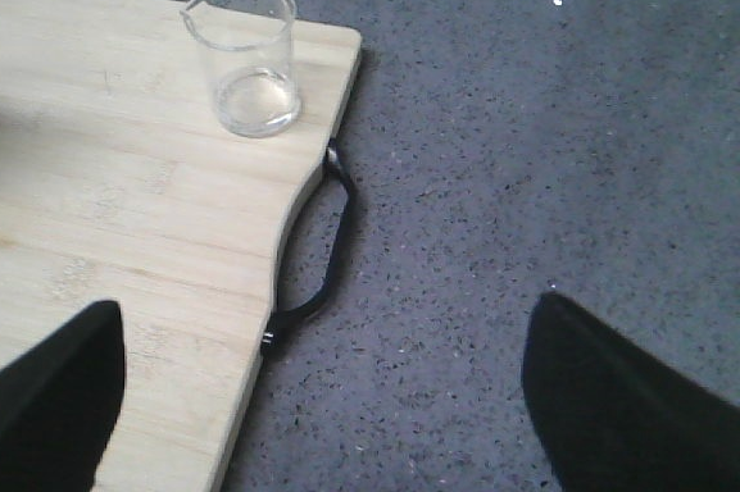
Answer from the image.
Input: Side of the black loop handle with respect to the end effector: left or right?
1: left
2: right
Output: 1
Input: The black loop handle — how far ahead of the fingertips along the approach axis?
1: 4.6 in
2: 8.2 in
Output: 1
